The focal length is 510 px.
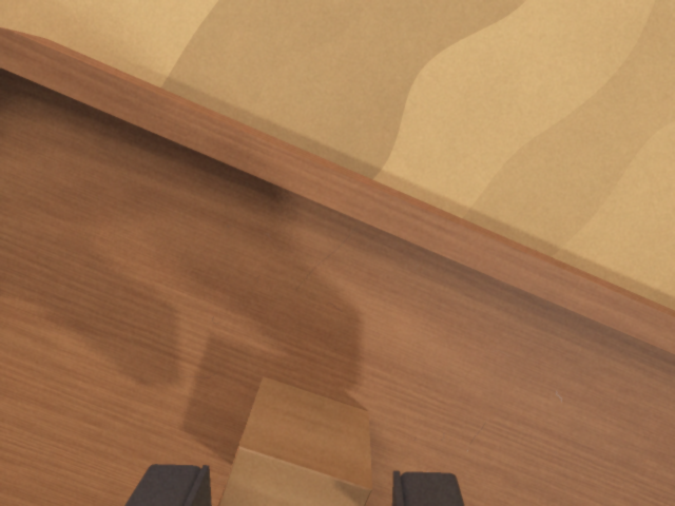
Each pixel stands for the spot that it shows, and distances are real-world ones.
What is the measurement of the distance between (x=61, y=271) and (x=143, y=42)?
5.9cm

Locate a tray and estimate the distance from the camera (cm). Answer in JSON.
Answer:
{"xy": [292, 295], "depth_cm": 12.7}

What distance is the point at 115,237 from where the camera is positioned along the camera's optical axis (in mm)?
125

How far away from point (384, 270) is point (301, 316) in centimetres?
2.4

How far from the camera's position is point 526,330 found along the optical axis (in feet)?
0.420

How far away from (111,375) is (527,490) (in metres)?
0.117

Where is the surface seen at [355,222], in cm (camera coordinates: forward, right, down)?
(12.2, 0.4, -0.7)

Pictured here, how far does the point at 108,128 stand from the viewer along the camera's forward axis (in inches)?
4.64

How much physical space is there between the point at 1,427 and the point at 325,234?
10.5 cm

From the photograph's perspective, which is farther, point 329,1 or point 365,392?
point 365,392

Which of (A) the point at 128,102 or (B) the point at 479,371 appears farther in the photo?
(B) the point at 479,371

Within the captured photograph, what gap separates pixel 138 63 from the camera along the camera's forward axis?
0.383 ft

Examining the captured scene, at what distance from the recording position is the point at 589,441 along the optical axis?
0.136 m

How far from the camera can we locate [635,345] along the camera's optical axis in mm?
128

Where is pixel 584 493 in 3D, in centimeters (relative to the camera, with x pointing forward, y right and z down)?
(14.0, 6.8, 6.6)

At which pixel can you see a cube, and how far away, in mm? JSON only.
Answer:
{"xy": [301, 452], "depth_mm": 110}

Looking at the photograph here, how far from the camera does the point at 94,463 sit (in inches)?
5.62

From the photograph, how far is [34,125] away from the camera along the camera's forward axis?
118 millimetres
